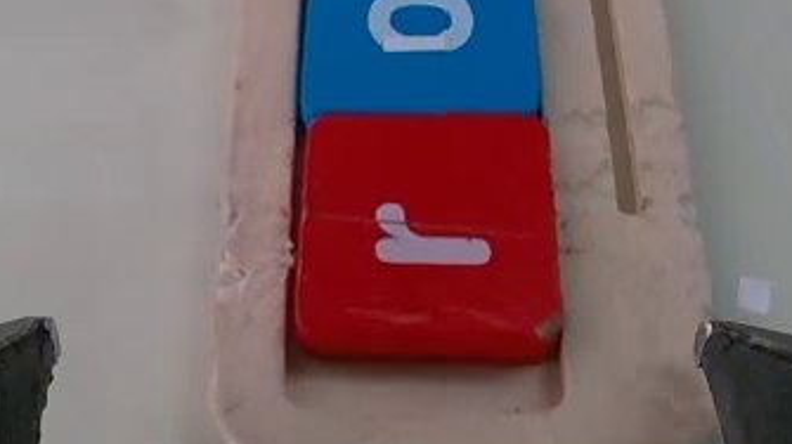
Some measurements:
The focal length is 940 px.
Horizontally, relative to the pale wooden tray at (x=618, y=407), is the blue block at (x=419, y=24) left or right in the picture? left
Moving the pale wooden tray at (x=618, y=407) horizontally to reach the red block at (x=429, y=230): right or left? left
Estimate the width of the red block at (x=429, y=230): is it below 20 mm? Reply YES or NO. NO
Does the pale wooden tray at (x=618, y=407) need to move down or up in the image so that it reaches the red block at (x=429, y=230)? up
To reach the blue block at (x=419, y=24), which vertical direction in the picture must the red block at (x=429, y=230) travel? up
